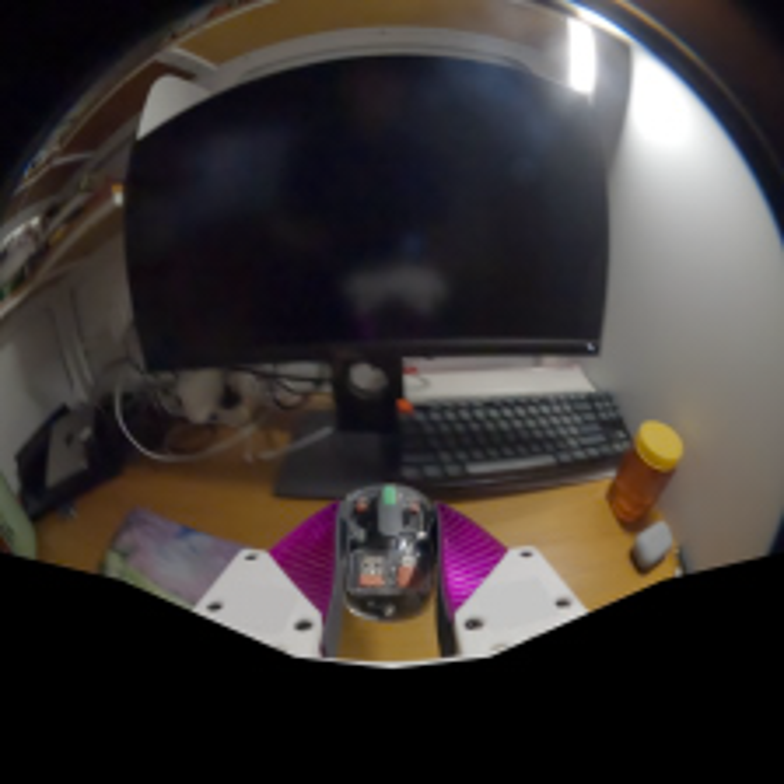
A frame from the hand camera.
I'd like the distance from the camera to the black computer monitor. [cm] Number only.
23.4
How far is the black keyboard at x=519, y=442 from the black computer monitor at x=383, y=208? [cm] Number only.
30.9
